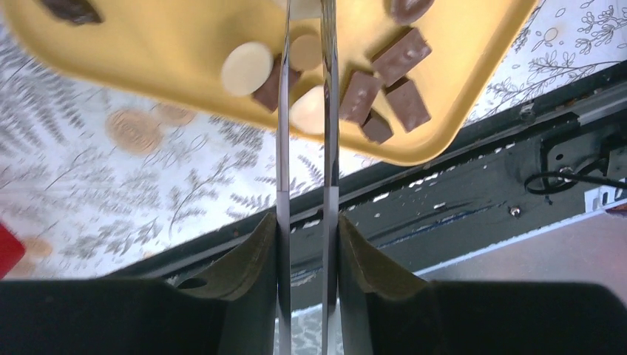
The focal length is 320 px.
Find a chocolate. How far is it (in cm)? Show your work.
Pixel: (399, 57)
Edges: (391, 43), (410, 69)
Size in the image = √((410 - 391)² + (69 - 43)²) = 32 px
Real size ≈ 2.1 cm
Depth = focal length × real size / size in the image = 320 × 2.1 / 32 = 21.0 cm
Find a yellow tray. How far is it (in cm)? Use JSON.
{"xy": [153, 53], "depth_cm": 21.1}
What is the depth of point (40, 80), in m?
0.218
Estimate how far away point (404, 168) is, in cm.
28.5
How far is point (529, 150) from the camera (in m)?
0.276
